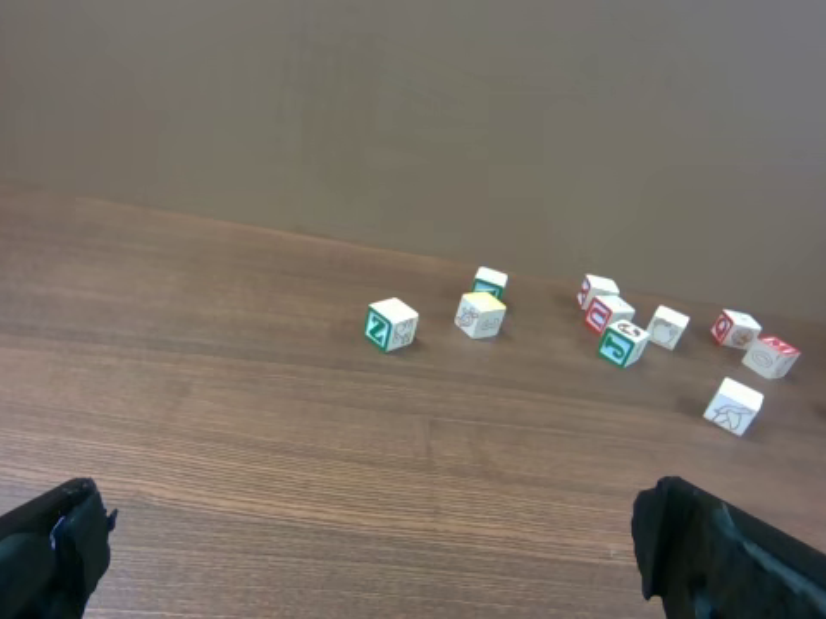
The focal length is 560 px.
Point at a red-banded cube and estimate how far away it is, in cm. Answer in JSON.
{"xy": [770, 358], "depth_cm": 53.9}
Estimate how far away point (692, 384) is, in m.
0.503
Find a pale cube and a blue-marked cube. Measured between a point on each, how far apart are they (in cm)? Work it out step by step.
Pale cube: at (732, 411), depth ≈ 44.4 cm
Blue-marked cube: at (391, 317), depth ≈ 44.5 cm
Difference in the image plane ≈ 28.3 cm
Depth difference = 44.5 - 44.4 = 0.1 cm
Straight-line distance = √(difference in the image plane² + depth difference²) = √(28.3² + 0.1²) = 28.3 cm
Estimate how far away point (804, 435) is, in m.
0.465
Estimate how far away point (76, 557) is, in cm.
8.6
